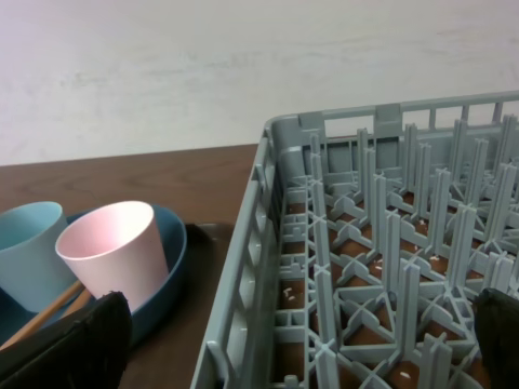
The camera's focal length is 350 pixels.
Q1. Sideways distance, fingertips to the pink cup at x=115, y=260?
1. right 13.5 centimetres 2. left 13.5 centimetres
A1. 2

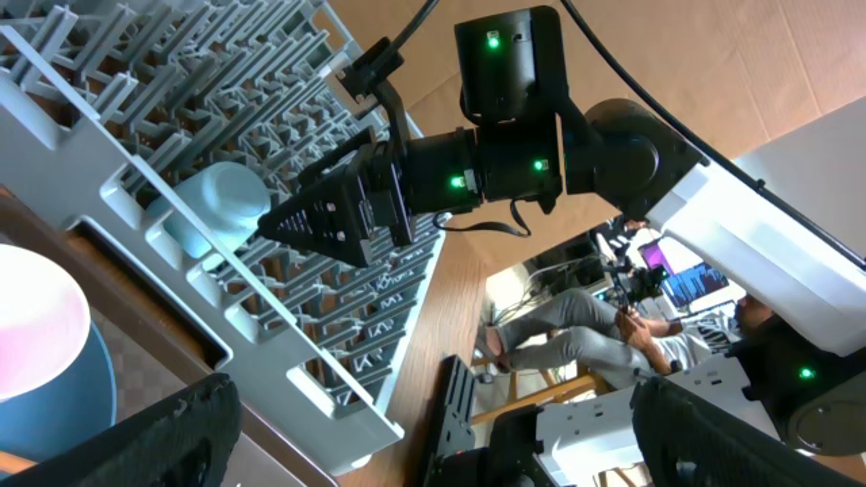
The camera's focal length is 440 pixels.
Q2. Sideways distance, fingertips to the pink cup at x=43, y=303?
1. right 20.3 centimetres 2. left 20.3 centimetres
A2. 2

